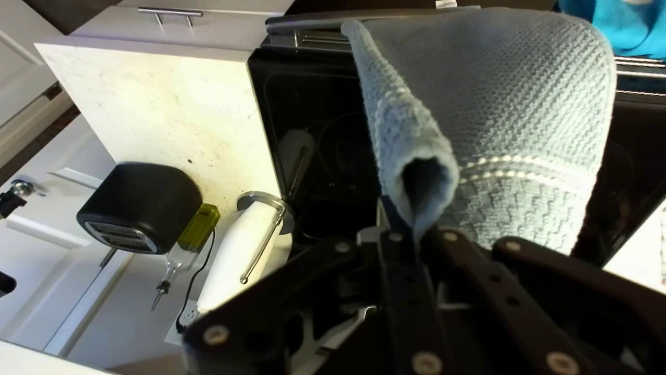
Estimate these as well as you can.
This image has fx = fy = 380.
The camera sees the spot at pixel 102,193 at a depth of 94.9 cm.
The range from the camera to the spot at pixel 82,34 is 80.8 cm.
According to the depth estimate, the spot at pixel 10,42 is 169.9 cm from the camera.
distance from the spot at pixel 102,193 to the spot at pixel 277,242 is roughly 46.2 cm
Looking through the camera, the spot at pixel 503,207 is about 16.3 cm away.
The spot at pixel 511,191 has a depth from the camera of 16.4 cm.
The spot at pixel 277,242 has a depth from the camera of 110.3 cm.
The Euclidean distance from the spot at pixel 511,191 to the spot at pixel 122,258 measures 127.4 cm.
